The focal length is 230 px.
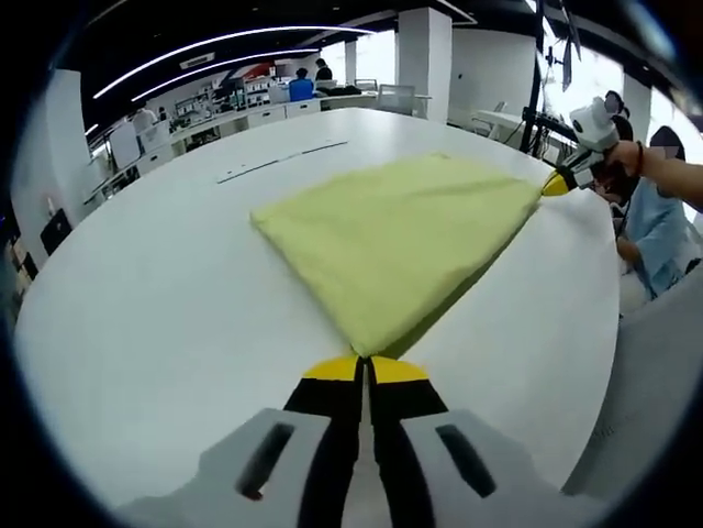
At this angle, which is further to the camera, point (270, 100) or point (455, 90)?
point (455, 90)

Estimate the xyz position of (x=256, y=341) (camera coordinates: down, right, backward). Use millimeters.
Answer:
(55, -70, -136)

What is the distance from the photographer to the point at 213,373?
115 mm

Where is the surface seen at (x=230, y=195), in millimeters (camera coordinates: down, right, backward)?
(-94, -198, -299)

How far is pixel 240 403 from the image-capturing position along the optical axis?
0.104 m

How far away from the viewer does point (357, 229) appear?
210 mm

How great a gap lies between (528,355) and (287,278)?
0.190 metres

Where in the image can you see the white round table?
(154, 319)

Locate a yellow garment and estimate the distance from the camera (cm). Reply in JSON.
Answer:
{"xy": [401, 237], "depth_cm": 19.9}

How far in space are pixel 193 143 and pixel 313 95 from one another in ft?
10.019

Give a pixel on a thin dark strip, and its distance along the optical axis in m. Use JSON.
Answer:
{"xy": [323, 147], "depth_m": 0.438}

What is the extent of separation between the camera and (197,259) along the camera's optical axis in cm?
19.7

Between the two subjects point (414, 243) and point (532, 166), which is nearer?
point (414, 243)

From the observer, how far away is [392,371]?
9.4 cm

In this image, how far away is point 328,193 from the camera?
0.271 m

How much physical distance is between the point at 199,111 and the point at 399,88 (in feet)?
16.795

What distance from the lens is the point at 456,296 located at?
160 millimetres

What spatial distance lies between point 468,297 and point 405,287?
5.0 centimetres

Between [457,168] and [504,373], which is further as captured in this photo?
[457,168]

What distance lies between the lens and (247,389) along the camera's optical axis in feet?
0.363
